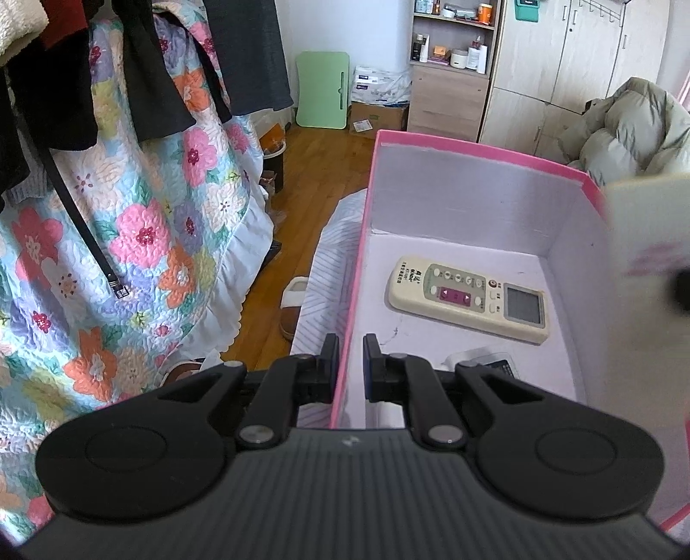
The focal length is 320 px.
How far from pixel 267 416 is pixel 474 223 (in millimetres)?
275

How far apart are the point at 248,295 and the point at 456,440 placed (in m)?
1.165

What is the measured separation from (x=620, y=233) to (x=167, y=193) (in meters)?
0.879

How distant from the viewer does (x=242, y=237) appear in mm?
1025

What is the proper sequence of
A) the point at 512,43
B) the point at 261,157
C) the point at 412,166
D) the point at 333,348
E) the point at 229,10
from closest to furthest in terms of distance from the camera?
the point at 333,348 < the point at 412,166 < the point at 229,10 < the point at 261,157 < the point at 512,43

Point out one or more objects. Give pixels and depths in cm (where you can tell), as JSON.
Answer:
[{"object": "pink box", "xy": [475, 147]}, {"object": "keypad", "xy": [487, 362]}, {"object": "floral quilt", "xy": [142, 241], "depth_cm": 58.8}]

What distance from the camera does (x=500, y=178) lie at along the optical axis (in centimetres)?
25.0

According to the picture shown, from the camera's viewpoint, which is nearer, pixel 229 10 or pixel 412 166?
pixel 412 166

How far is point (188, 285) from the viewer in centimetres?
77.4

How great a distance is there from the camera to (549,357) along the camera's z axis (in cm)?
22.3

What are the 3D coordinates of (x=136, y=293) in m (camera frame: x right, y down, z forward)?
(-0.483, 0.061, 0.626)

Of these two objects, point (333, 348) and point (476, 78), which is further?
point (476, 78)

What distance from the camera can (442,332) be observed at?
9.53 inches

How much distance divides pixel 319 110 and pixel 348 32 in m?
0.628

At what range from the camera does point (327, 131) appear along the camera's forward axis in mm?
2156

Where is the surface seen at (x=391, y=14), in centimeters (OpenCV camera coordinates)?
(27.9, -157.3, 153.2)

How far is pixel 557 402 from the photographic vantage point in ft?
0.201

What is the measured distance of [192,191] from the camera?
0.832 metres
